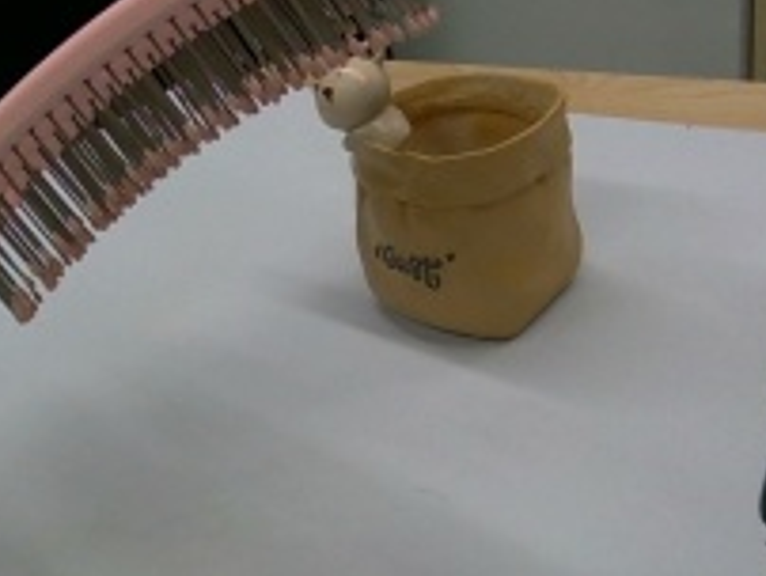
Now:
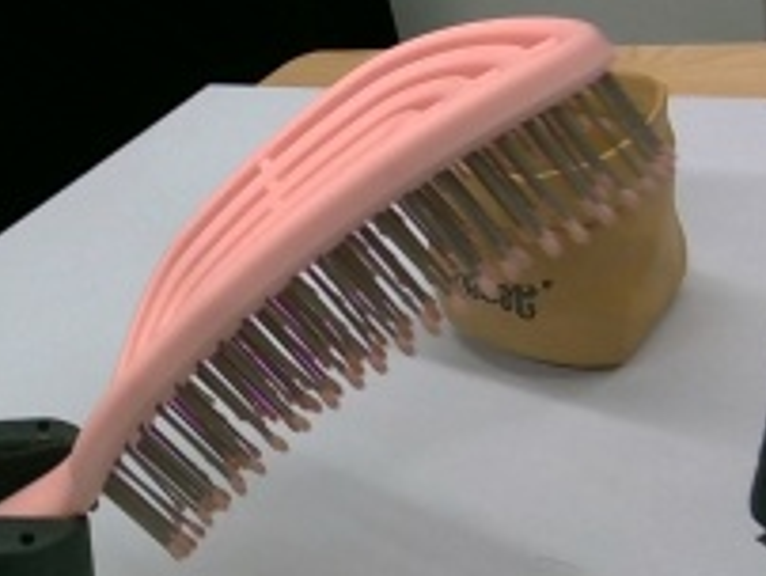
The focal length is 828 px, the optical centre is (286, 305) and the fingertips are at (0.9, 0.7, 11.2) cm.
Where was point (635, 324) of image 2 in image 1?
[528, 302]
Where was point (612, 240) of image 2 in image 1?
[508, 222]
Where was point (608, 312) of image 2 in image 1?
[503, 288]
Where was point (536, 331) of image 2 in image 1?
[441, 301]
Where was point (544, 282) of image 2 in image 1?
[448, 255]
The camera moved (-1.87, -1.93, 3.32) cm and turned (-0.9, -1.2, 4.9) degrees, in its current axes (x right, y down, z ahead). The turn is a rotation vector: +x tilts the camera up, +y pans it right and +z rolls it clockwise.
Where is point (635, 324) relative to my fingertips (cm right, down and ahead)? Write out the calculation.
Same point in image 1: (528, 302)
Lens distortion: small
With the camera's turn undone = (528, 302) rotated by (0.9, 1.2, -4.9) degrees = (545, 267)
Parallax in x = 545 - 635 = -90 px
Pixels from centre = 545 - 286 = 259 px
Depth = (focal length * move right - pixels from centre * move ahead) / parallax = (828 * (-1.87) - 259 * 3.32) / (-90) = (-1548.36 - 859.88) / (-90) = -2408.24 / (-90) = 26.8 cm
Right of the camera = (x - centre x) * depth / focal length = (635 - 286) * 26.8 / 828 = 11.3 cm
Down from the camera = (y - centre y) * depth / focal length = (324 - 305) * 26.8 / 828 = 0.6 cm
Offset = (right, down, depth) - fingertips = (11.3, 0.6, 26.8) - (0.9, 0.7, 11.2) = (10.4, -0.1, 15.6) cm
Would closing now pinch that exact spot? no
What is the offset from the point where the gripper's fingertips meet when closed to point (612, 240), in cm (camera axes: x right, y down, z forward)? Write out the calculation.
Same point in image 1: (508, 222)
Lens distortion: small
With the camera's turn undone = (508, 222) rotated by (0.9, 1.2, -4.9) degrees = (519, 189)
Parallax in x = 519 - 612 = -93 px
Pixels from centre = 519 - 286 = 233 px
Depth = (focal length * move right - pixels from centre * move ahead) / parallax = (828 * (-1.87) - 233 * 3.32) / (-93) = (-1548.36 - 773.56) / (-93) = -2321.92 / (-93) = 25.0 cm
Right of the camera = (x - centre x) * depth / focal length = (612 - 286) * 25.0 / 828 = 9.8 cm
Down from the camera = (y - centre y) * depth / focal length = (240 - 305) * 25.0 / 828 = -2.0 cm
Offset = (right, down, depth) - fingertips = (9.8, -2.0, 25.0) - (0.9, 0.7, 11.2) = (8.9, -2.7, 13.8) cm
Would closing now pinch that exact spot? no
